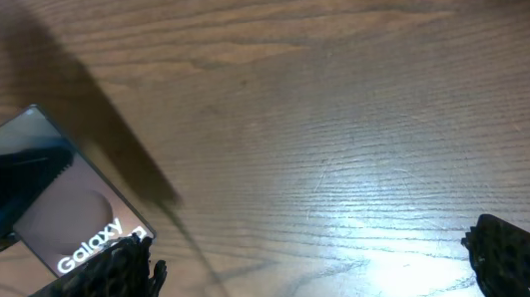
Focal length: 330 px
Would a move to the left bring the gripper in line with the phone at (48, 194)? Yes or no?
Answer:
yes
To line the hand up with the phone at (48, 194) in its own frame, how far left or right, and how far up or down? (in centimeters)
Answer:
20.8 cm left, 8.3 cm down
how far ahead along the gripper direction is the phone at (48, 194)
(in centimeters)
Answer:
14.9 cm
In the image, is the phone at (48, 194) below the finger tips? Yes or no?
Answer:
no
